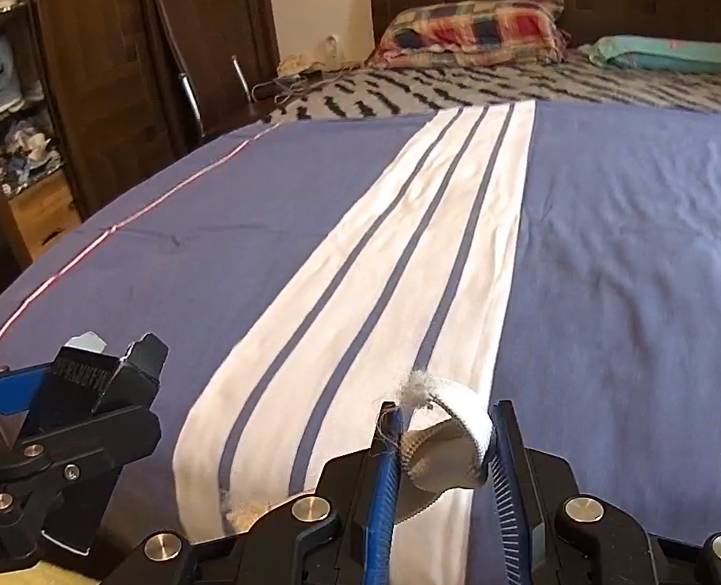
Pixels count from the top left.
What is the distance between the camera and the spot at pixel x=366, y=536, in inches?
2.8
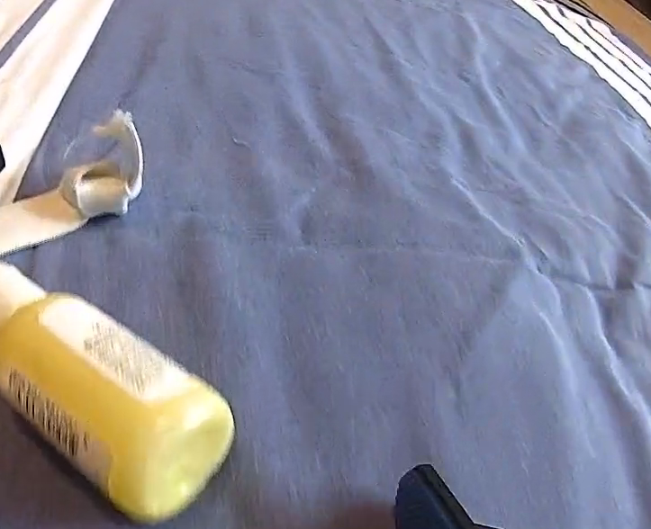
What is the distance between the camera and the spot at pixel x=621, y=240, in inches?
10.1
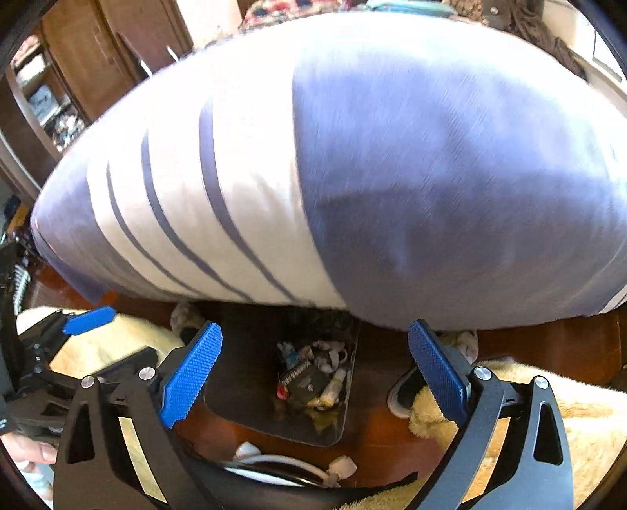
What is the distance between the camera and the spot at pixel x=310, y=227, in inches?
4.4
